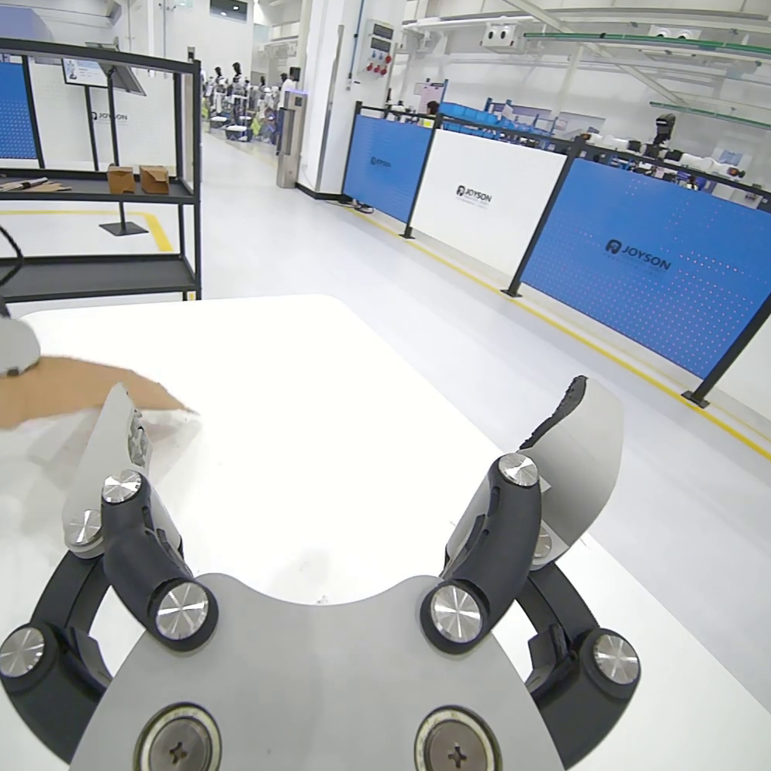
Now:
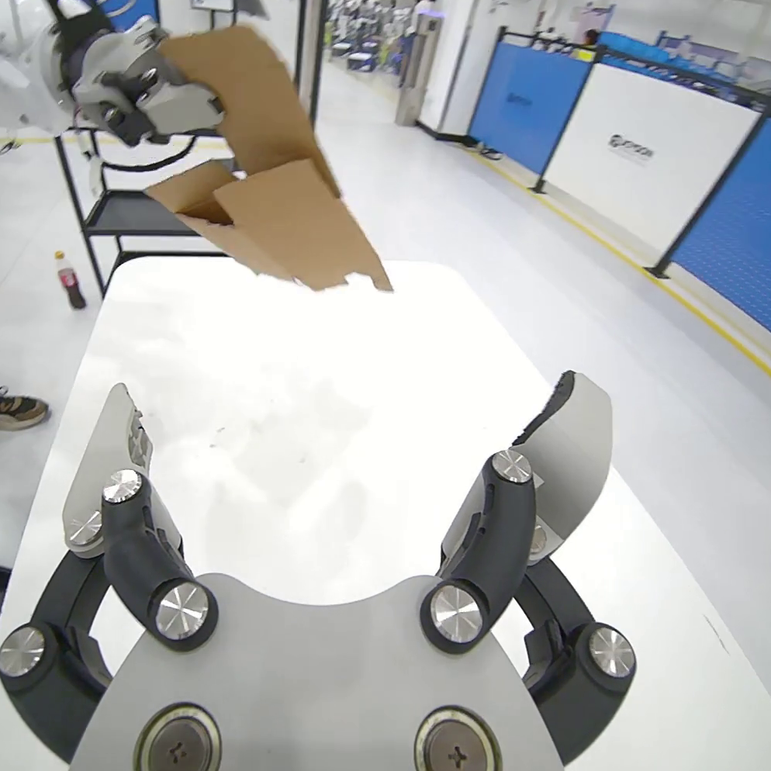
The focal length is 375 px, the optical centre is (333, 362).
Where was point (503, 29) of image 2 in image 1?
[359, 103]
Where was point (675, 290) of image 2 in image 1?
[529, 305]
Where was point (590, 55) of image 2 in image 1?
[432, 122]
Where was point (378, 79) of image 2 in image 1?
[256, 148]
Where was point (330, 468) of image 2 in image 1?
[247, 464]
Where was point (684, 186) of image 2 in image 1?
[520, 221]
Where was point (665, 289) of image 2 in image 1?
[521, 306]
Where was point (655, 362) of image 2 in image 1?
[524, 364]
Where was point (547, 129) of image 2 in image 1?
[408, 184]
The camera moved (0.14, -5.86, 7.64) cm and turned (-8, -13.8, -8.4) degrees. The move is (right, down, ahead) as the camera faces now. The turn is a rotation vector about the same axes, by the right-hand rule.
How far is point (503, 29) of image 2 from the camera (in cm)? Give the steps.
In image 1: (359, 103)
Lens distortion: too large to triangulate
Depth by eye ≈ 331.9 cm
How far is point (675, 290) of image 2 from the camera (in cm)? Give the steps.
In image 1: (529, 305)
Lens distortion: too large to triangulate
Depth by eye ≈ 224.5 cm
